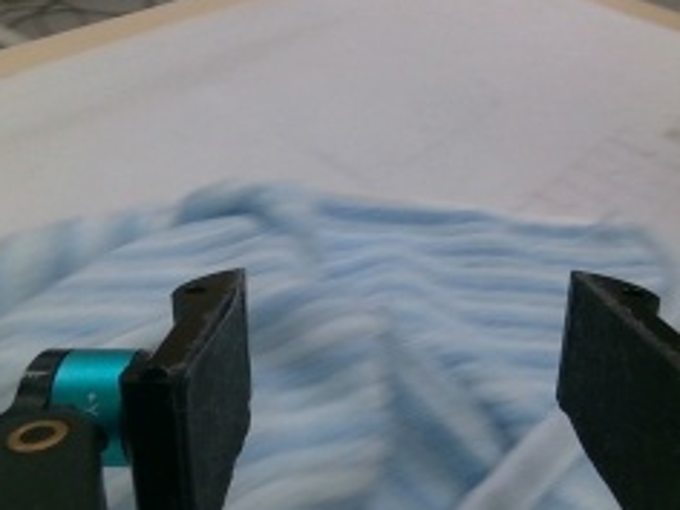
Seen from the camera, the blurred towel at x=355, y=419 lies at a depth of 196 mm.
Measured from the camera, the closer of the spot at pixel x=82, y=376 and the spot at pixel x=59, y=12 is the spot at pixel x=82, y=376.
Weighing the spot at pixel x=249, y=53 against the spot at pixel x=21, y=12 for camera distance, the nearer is the spot at pixel x=249, y=53.
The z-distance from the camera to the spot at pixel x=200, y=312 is 88 mm.
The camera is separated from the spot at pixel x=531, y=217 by 286 mm.
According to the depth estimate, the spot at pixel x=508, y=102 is 372 mm from the camera.
